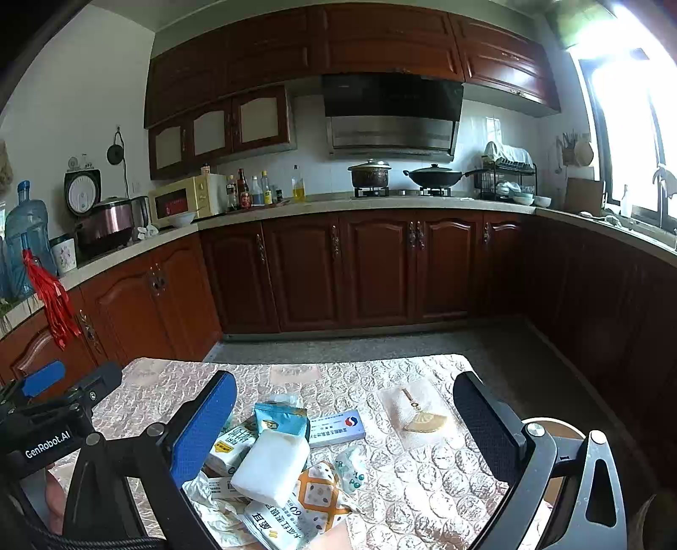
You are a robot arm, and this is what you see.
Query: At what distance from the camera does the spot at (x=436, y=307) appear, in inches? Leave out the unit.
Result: 57
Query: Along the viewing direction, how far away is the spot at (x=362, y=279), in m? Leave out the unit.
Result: 1.40
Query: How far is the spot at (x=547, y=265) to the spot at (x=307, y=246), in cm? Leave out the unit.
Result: 137
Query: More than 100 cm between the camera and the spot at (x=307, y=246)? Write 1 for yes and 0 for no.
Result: 1
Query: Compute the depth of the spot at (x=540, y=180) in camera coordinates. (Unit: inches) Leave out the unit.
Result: 61
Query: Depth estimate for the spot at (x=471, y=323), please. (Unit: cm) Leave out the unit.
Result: 150
